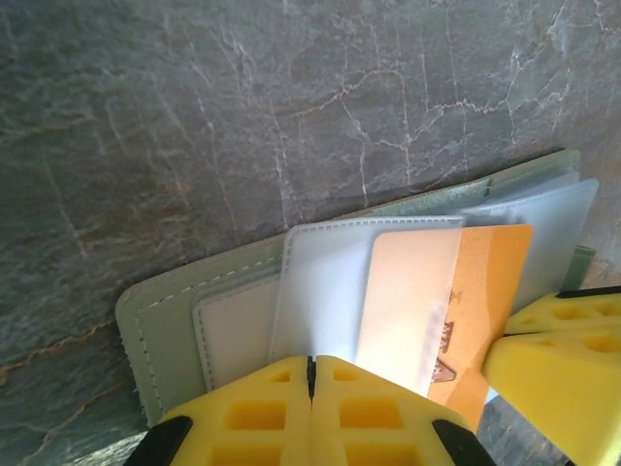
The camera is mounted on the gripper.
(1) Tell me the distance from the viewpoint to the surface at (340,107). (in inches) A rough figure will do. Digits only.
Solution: 3
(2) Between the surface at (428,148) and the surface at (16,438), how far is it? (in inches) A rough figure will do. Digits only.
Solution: 4
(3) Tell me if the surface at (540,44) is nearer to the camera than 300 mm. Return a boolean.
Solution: true
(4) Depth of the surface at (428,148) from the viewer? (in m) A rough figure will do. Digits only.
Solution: 0.10
